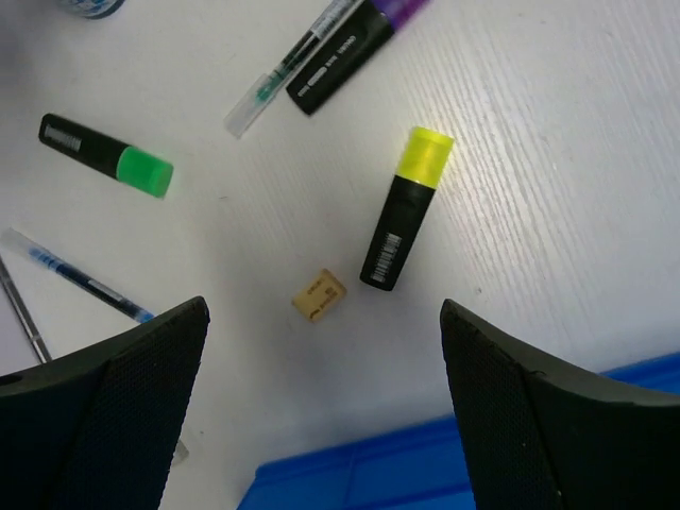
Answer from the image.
- the yellow highlighter max extent: 4 inches
- the yellow highlighter measured width: 1 inch
- sensor-to-yellow highlighter distance: 10 inches
